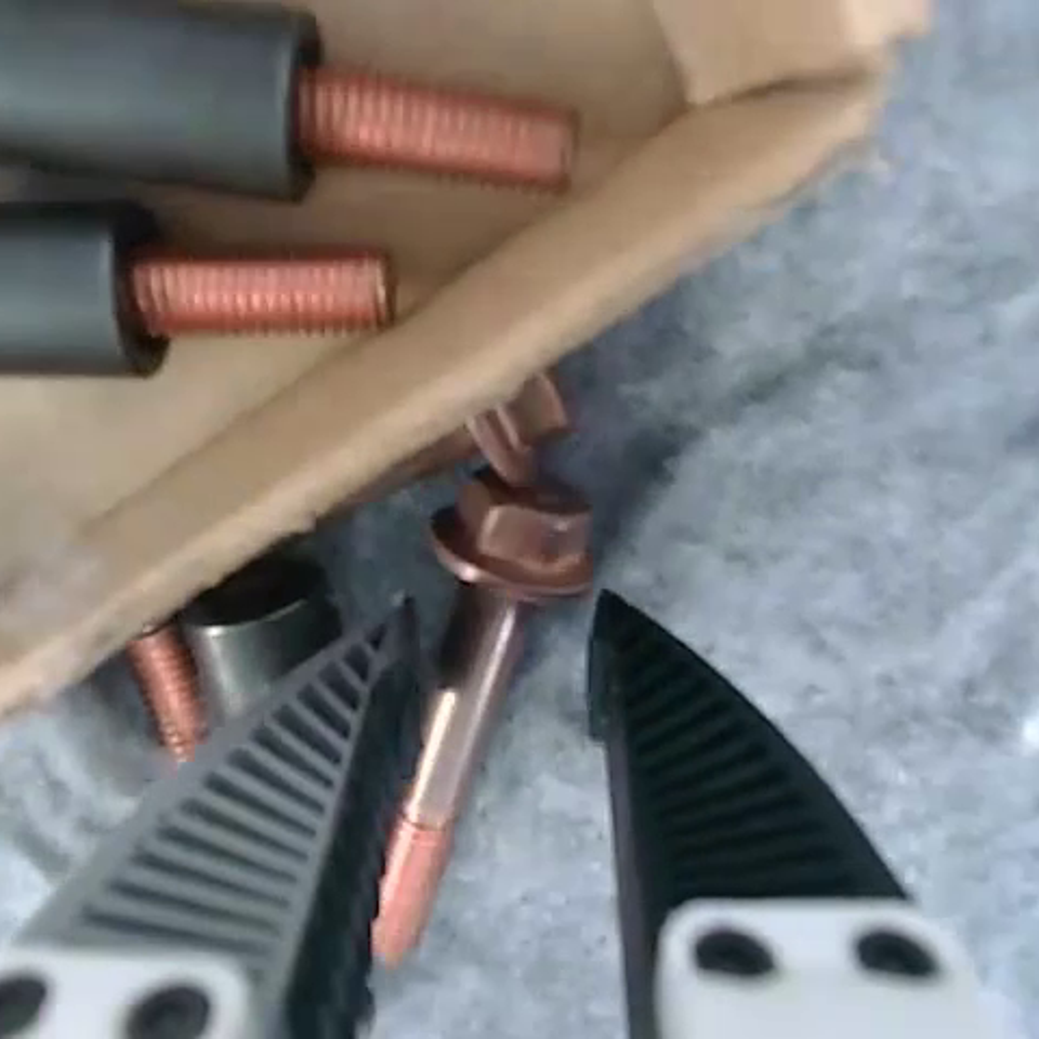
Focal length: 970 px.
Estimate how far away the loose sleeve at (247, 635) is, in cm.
12.4
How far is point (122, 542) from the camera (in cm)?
12.4
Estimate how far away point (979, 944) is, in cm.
15.9
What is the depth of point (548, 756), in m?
0.14
